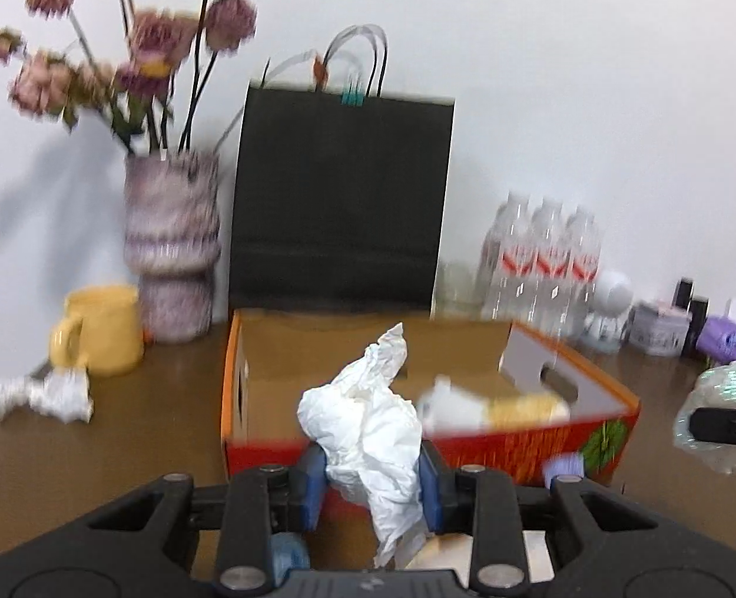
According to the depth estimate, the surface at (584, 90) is 606mm from the camera.
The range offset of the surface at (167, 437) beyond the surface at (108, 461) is 45mm.
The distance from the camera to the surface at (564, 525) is 74mm.
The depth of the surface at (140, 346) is 467mm.
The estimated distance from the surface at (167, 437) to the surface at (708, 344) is 782mm.
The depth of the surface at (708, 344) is 574mm.
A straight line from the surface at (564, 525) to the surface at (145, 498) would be 89mm long.
